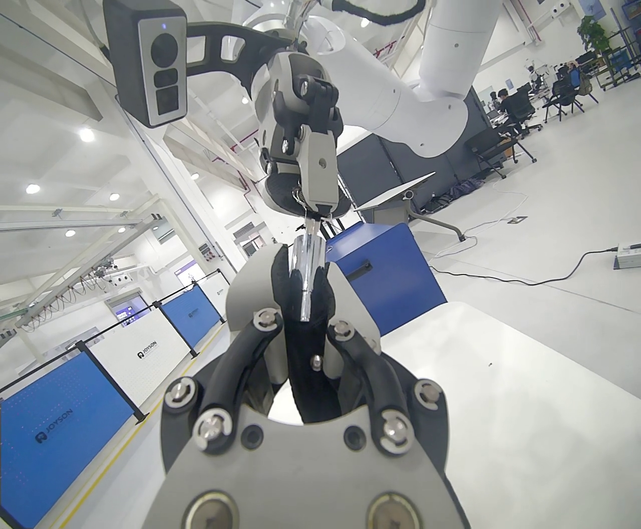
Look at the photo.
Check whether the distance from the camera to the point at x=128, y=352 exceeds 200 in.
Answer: no
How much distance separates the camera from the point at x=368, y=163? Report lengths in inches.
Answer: Maybe 146.7 in.
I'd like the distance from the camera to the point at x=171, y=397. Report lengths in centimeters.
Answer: It's 6.8 cm away.
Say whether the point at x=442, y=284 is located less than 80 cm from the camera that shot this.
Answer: no
